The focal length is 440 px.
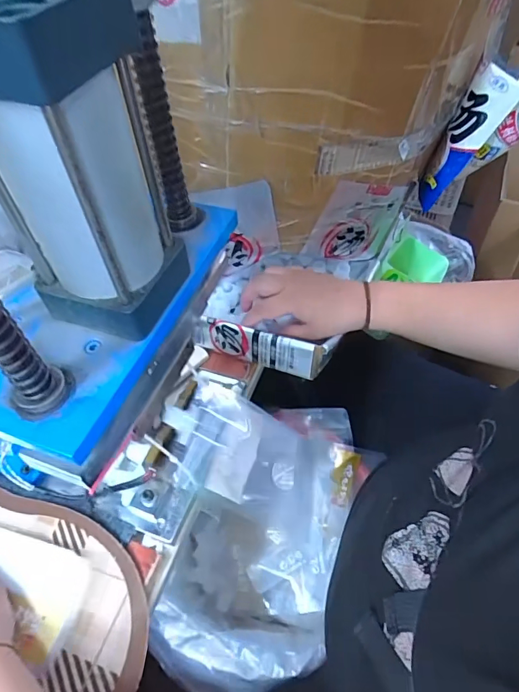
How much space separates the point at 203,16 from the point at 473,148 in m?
0.358

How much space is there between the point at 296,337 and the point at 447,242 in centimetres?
37.1

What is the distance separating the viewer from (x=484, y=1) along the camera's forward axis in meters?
0.406

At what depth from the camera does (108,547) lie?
0.417 meters

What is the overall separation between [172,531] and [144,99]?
0.378 meters

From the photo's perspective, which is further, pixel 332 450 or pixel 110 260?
pixel 332 450

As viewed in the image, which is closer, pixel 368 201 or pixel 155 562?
pixel 155 562

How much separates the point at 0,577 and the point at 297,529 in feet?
1.192

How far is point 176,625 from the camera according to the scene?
0.523m

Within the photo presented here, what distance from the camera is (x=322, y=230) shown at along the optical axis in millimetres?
535

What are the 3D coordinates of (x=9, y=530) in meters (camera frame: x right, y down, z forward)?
(-0.247, 0.181, 0.431)

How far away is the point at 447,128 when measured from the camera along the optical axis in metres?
0.555

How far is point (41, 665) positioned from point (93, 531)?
0.107m

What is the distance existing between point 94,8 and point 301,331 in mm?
386

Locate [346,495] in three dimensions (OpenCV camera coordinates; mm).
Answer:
(130, 223, 654)

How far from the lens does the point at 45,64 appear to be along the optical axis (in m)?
0.163

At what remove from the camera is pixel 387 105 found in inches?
17.28

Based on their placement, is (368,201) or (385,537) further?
(368,201)

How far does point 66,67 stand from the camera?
0.173 m

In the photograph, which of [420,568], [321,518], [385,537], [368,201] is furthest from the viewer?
[321,518]

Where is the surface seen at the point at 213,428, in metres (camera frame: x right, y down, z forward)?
(-0.048, 0.085, 0.450)

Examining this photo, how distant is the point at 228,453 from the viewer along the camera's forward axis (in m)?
0.447

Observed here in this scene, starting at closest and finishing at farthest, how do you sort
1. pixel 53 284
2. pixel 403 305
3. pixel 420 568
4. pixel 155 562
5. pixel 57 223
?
pixel 57 223 < pixel 53 284 < pixel 420 568 < pixel 155 562 < pixel 403 305
